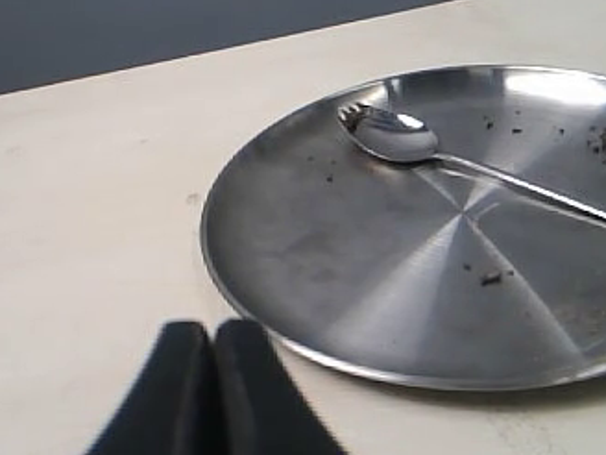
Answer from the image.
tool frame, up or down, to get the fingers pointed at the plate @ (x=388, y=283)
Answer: Down
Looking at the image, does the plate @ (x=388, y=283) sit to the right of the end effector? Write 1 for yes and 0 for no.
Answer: 1
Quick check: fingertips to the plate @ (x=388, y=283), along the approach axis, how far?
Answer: About 28.2 cm
